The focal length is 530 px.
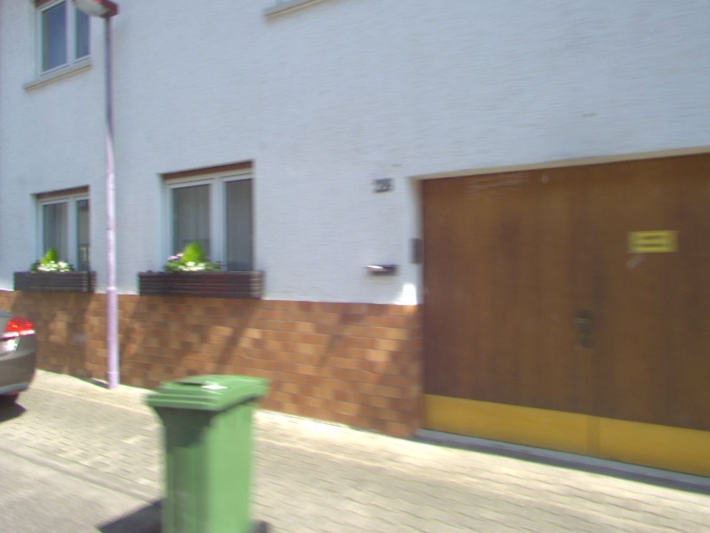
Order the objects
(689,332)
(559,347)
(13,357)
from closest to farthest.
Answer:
1. (689,332)
2. (559,347)
3. (13,357)

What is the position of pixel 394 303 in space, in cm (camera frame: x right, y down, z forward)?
(35, 32, 466)

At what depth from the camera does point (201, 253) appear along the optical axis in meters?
5.88

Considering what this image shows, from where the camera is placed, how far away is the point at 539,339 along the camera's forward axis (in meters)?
4.25

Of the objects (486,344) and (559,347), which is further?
(486,344)

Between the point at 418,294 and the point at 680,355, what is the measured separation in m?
2.01

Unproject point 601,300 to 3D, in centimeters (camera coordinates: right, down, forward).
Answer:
(187, 25, 405)

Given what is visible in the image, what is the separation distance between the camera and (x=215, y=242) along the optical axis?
6003mm

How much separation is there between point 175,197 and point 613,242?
4.83 m

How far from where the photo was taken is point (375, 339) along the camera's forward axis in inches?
185

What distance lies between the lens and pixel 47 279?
7266 millimetres

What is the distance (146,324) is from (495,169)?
176 inches

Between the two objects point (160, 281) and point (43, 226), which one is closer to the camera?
point (160, 281)

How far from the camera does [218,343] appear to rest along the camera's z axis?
226 inches

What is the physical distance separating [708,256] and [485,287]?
1.58 meters

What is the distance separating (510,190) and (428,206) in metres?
0.73

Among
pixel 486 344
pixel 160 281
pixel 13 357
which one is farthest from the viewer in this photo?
pixel 160 281

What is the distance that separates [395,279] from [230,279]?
71.7 inches

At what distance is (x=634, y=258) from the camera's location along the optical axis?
155 inches

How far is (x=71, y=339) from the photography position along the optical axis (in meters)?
7.25

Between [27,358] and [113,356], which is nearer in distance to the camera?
[27,358]

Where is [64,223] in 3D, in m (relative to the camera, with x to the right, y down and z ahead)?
(-4.46, -0.63, 8.03)

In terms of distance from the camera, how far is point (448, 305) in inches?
184
